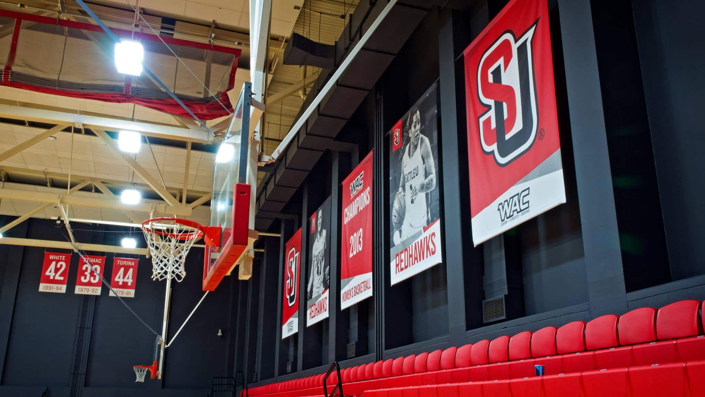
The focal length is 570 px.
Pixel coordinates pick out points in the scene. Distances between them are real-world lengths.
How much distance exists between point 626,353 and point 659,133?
7.14 ft

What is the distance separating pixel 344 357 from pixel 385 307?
292 centimetres

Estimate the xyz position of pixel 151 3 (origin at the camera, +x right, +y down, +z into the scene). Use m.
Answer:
(-4.08, -3.95, 11.55)

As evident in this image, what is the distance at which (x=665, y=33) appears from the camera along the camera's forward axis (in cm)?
530

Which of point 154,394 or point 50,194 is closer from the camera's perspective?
point 50,194

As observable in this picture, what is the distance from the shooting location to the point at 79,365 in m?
20.0

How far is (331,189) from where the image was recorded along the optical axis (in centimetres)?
1395

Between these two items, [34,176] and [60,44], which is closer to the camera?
[60,44]

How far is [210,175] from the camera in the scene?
61.5ft

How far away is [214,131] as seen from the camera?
11.7 meters

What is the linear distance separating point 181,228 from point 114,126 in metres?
3.61

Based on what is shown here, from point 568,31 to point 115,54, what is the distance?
7536 mm

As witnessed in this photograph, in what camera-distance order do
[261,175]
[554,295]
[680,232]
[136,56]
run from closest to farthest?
1. [680,232]
2. [554,295]
3. [136,56]
4. [261,175]

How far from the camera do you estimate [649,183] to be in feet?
16.7

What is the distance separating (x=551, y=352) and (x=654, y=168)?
1.92 meters

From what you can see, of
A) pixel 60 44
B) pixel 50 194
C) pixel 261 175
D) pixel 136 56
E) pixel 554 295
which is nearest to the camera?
pixel 554 295

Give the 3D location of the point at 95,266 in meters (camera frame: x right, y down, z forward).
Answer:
(-9.10, 2.40, 20.19)

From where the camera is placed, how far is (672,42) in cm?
523

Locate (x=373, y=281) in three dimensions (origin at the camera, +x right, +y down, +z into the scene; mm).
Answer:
(364, 1452, 9938)

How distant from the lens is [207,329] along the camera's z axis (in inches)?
857

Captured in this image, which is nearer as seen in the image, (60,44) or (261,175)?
(60,44)

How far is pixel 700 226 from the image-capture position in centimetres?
471

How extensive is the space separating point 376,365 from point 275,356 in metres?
8.36
